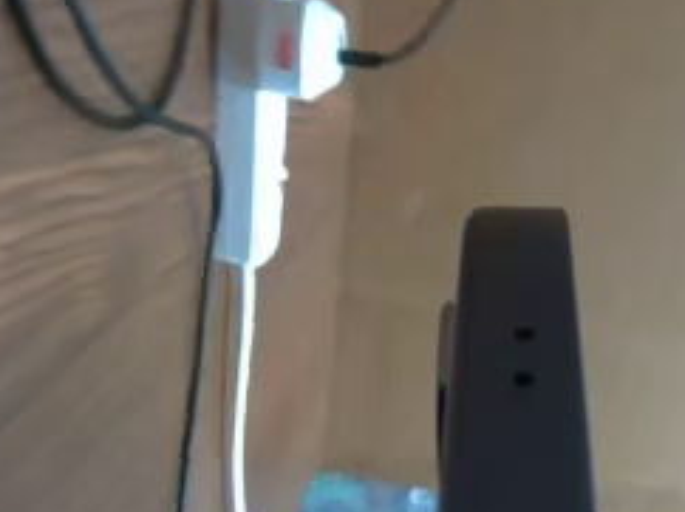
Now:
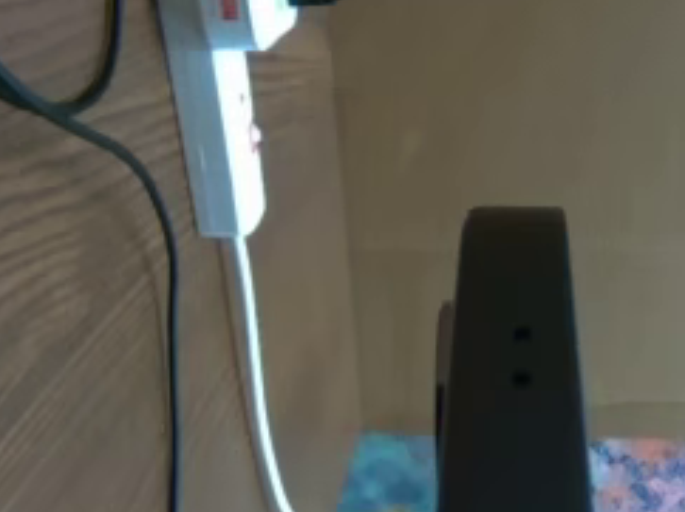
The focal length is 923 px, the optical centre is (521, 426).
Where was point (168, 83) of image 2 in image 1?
[212, 114]
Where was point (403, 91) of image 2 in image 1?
[416, 153]
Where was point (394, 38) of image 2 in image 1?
[417, 102]
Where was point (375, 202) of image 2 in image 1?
[371, 251]
